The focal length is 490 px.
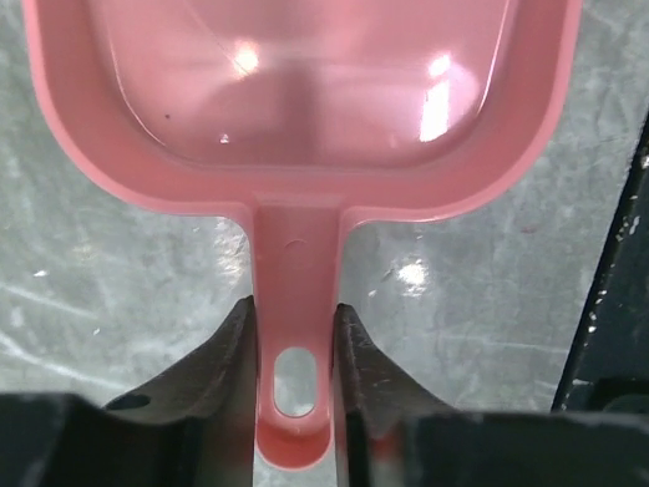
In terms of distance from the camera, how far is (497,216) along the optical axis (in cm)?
17.0

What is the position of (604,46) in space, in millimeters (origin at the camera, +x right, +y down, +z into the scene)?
(85, -60, 149)

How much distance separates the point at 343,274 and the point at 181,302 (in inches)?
2.44

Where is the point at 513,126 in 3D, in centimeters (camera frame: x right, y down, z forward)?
(5.5, -3.4, 14.2)

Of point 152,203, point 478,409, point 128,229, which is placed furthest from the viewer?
point 478,409

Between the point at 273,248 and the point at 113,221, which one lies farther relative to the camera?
the point at 113,221

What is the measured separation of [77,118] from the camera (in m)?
0.132

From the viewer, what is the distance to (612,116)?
15.7cm

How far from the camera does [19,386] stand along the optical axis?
198mm

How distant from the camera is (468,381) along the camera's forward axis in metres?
0.196

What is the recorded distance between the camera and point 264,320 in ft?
0.466

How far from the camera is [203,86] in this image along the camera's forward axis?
15.1 centimetres

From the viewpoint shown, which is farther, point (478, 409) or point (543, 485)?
point (478, 409)

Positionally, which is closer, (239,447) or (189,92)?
(239,447)

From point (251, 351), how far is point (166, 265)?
81 mm

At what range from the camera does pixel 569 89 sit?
15.4 cm

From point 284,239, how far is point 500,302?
0.093 meters

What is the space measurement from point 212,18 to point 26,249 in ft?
0.348

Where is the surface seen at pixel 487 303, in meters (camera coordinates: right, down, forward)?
(0.061, 0.023, 0.183)

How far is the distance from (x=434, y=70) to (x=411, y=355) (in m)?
0.106

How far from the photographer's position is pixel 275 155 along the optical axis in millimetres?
159

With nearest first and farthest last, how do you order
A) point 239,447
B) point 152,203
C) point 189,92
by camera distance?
point 239,447 → point 152,203 → point 189,92

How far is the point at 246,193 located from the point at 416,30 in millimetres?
70
